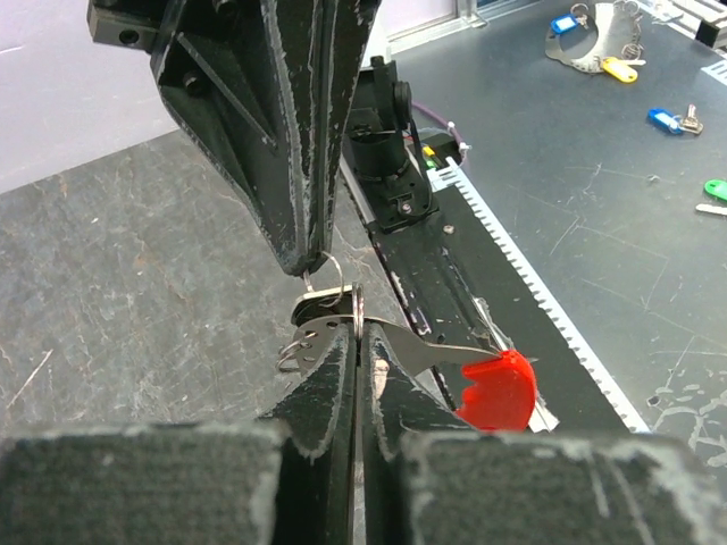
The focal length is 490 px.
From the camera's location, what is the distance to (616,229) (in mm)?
485

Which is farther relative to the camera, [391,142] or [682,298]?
[391,142]

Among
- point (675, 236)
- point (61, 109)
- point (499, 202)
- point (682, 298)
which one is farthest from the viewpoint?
point (61, 109)

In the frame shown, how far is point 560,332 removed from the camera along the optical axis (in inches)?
16.83

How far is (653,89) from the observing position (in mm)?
601

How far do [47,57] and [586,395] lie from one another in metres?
0.774

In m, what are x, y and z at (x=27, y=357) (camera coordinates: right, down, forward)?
(-0.366, 0.092, 0.532)

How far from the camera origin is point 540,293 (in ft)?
1.499

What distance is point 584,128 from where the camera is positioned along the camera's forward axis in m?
0.581

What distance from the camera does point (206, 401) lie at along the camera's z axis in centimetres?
45.7

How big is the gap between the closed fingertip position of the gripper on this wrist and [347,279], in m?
0.365

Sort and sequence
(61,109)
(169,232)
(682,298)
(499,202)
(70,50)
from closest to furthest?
(682,298), (499,202), (169,232), (70,50), (61,109)

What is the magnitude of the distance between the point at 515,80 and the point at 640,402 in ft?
1.518

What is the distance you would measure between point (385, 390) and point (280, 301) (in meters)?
0.428

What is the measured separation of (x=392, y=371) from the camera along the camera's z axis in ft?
0.345

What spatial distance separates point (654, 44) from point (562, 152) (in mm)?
252

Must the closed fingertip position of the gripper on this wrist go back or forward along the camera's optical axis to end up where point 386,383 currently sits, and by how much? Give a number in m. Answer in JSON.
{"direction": "back", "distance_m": 0.051}

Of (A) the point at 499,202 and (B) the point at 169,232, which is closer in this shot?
(A) the point at 499,202

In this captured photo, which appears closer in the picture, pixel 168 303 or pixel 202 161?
pixel 168 303

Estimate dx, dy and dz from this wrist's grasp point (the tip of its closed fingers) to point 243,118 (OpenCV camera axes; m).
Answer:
(-0.037, -0.068, 0.006)

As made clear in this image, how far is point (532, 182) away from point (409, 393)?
50.3cm

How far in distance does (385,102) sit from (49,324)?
44.7 centimetres

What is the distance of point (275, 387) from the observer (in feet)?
1.485

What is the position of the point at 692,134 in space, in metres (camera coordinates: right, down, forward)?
(0.367, -0.154, 0.542)

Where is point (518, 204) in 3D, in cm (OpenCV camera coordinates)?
(16.8, -7.3, 53.0)

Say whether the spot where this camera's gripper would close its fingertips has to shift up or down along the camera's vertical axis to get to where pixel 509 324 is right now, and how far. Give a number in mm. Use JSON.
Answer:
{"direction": "down", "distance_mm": 28}

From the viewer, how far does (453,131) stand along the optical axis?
0.614 m
